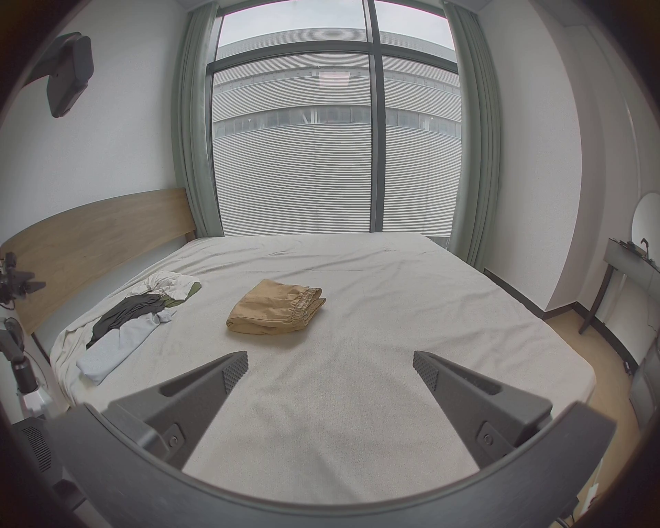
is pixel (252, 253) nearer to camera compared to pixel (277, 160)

Yes.

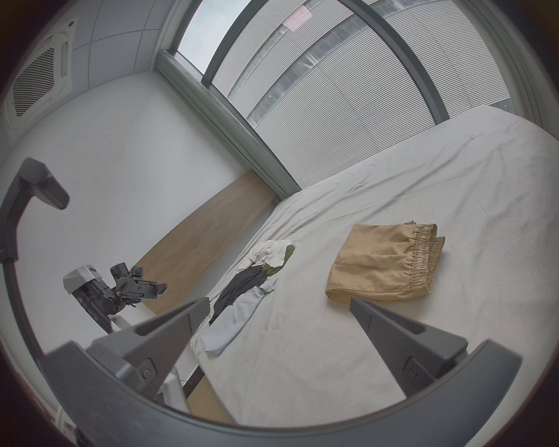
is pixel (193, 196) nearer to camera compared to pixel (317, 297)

No.

